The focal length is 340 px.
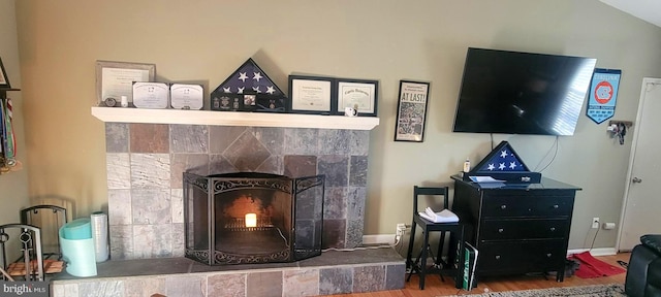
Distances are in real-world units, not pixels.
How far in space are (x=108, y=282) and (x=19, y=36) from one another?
5.87ft

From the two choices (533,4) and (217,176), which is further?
(533,4)

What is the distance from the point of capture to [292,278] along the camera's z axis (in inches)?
100

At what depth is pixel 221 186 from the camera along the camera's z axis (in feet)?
8.04

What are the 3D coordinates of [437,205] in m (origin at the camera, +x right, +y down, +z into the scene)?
(1.00, 0.53, 3.19)

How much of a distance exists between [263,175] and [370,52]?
1.33m

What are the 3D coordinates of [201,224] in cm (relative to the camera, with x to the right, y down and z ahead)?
(-99, 59, 264)

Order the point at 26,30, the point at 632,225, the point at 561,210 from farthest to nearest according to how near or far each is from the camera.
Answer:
the point at 632,225, the point at 561,210, the point at 26,30

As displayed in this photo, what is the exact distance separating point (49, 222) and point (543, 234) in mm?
3916

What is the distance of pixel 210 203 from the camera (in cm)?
246

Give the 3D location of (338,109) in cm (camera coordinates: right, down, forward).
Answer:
(6, -32, 282)

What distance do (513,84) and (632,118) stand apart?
1.56m

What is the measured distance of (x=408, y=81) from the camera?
292 cm

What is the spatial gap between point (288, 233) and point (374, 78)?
1.44m

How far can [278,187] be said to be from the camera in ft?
8.48

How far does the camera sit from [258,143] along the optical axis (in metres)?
2.64

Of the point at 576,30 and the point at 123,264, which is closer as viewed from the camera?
the point at 123,264

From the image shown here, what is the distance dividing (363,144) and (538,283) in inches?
76.4

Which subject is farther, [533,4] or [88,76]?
[533,4]

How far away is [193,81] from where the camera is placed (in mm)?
2615

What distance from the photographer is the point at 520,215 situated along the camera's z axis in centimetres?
280

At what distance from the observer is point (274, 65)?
8.91ft

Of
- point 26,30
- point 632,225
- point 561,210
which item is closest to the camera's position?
point 26,30
